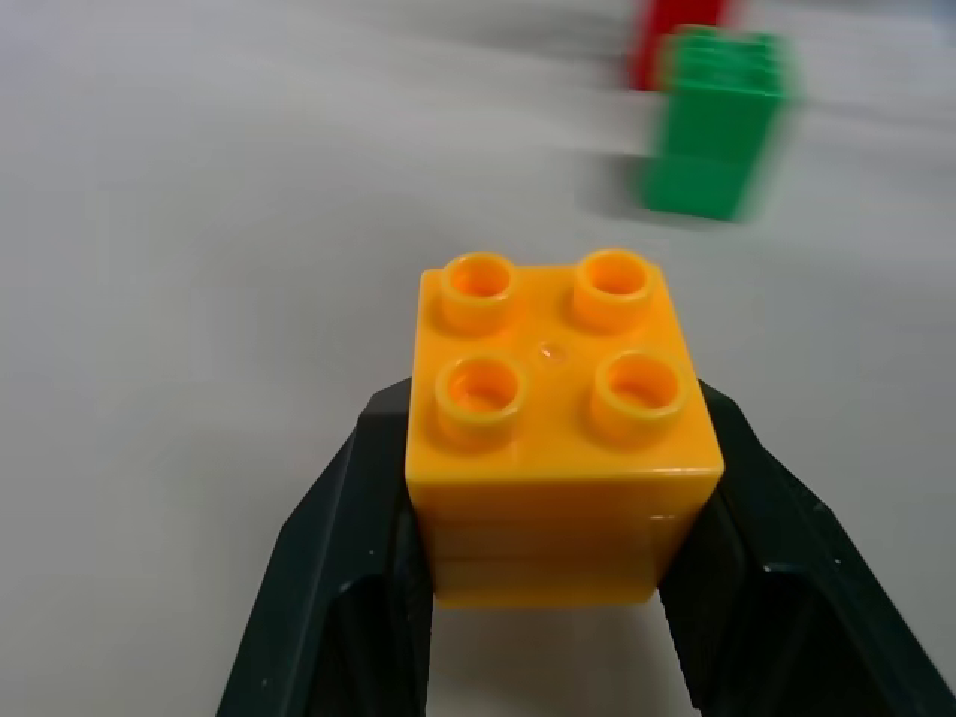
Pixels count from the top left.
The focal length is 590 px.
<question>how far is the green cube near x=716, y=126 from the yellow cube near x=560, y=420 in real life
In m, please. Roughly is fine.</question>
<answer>0.12 m</answer>
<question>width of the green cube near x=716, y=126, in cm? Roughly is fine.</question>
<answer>3 cm</answer>
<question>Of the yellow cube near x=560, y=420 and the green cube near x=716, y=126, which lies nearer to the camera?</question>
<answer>the yellow cube</answer>
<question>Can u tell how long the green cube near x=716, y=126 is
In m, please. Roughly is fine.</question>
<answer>0.05 m</answer>
